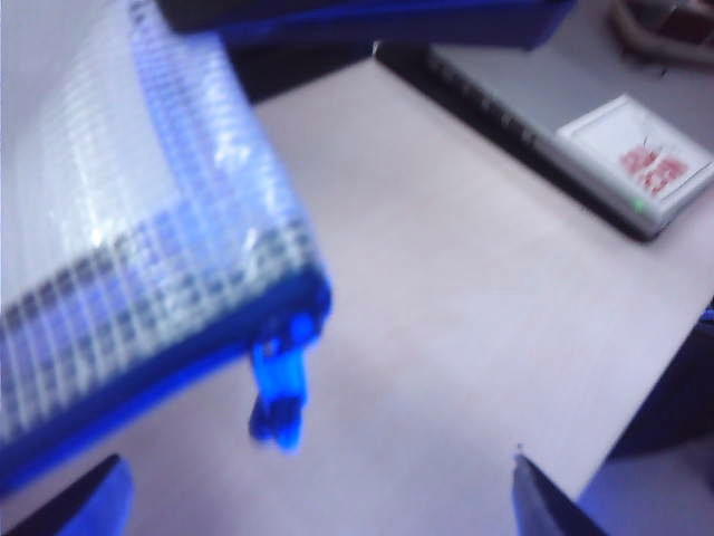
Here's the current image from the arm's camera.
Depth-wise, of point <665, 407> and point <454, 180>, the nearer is point <454, 180>.
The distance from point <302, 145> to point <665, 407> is 0.82 m.
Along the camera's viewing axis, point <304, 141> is 0.36 m out.
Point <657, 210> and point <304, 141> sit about 0.24 m from each other.
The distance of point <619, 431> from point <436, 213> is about 0.16 m.
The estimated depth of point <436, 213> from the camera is 0.33 m.
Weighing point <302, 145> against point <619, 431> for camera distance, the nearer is point <619, 431>.
